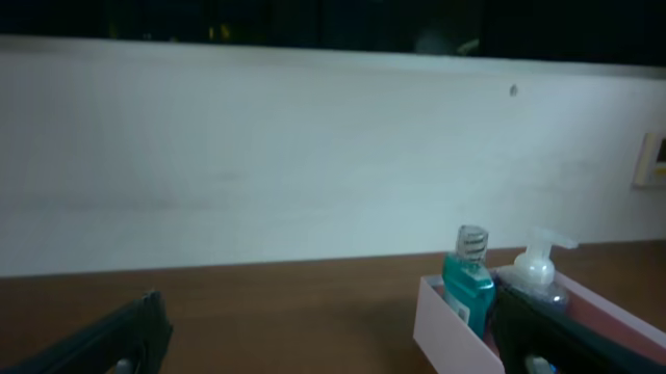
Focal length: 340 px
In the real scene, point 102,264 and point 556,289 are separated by 69.5cm, point to point.
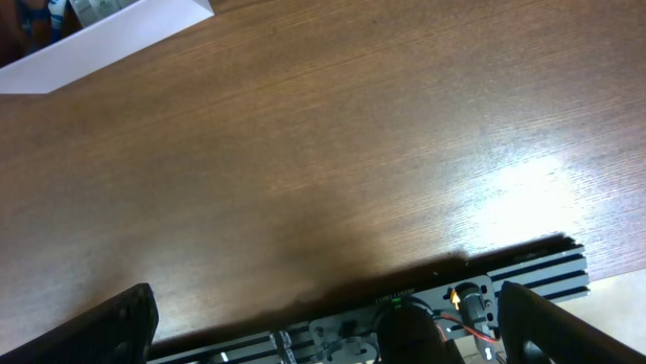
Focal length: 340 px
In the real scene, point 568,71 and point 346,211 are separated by 25.5cm, point to point.
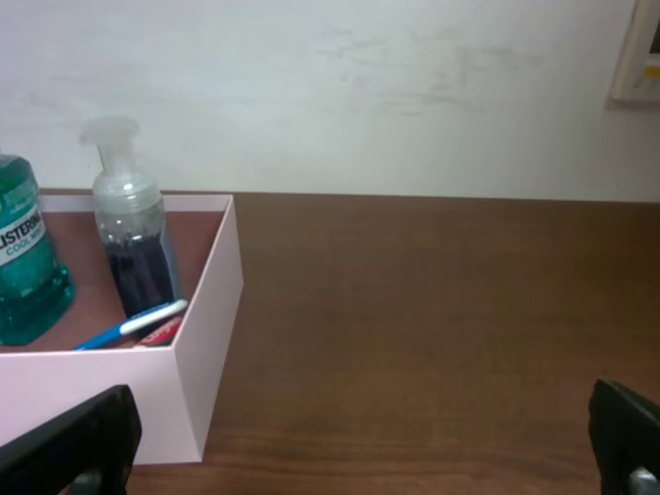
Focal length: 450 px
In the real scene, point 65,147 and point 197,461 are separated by 51.8cm, point to point.
